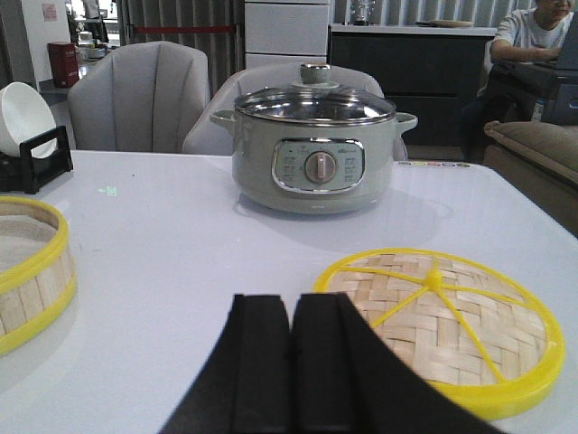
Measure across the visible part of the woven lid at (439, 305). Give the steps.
Physical size ≈ 21.5 cm
Opposite edges: (368, 251), (549, 390)
Size in pixels = sqrt((549 - 368)^2 + (390 - 251)^2) = 228 px
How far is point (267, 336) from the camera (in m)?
0.098
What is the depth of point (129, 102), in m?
1.511
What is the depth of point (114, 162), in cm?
83.2
